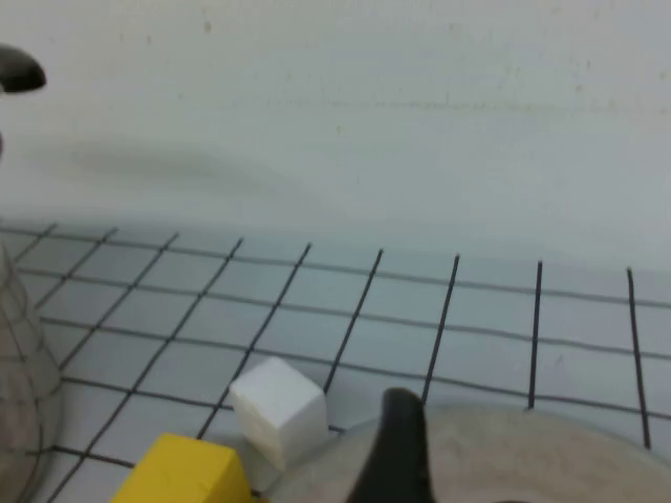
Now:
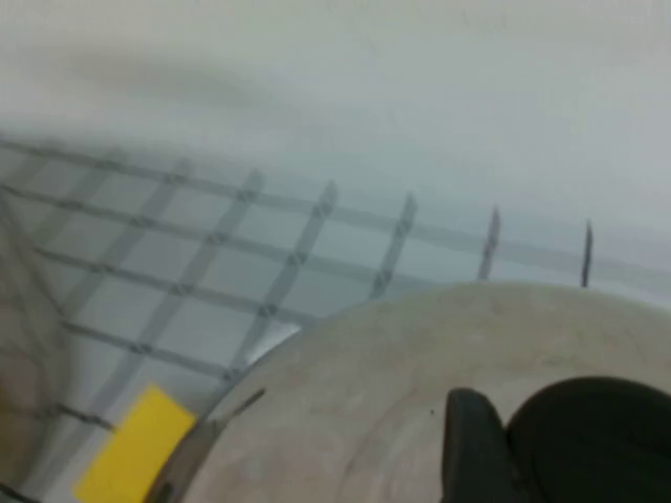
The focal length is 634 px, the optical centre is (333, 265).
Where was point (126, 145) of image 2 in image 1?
[124, 222]
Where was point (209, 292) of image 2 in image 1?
[199, 341]
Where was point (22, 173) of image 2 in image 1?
[30, 254]
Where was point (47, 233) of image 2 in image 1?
[52, 302]
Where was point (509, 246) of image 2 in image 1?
[472, 284]
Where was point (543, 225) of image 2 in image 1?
[501, 263]
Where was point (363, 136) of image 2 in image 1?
[332, 195]
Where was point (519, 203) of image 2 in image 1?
[477, 244]
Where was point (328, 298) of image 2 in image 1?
[308, 338]
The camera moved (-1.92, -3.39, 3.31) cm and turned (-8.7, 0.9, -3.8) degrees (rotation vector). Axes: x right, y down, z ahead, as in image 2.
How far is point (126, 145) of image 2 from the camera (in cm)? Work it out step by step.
In image 1: (124, 222)
Lens distortion: small
Without the rotation = (124, 222) rotated by (8.7, -0.9, 3.8) degrees = (114, 108)
Disparity in y = 108 - 145 = -37 px
Pixels from centre = 108 - 265 = -157 px
Depth = (focal length × move down - pixels from centre × move ahead) / disparity = (634 × (-3.39) - (-157) × 3.31) / (-37) = (-2149.26 - (-519.67)) / (-37) = -1629.59 / (-37) = 44.0 cm
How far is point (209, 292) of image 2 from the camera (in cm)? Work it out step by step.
In image 1: (199, 341)
Lens distortion: small
Without the rotation = (199, 341) rotated by (8.7, -0.9, 3.8) degrees = (188, 235)
Disparity in y = 235 - 292 = -57 px
Pixels from centre = 235 - 265 = -30 px
Depth = (focal length × move down - pixels from centre × move ahead) / disparity = (634 × (-3.39) - (-30) × 3.31) / (-57) = (-2149.26 - (-99.3)) / (-57) = -2049.96 / (-57) = 36.0 cm
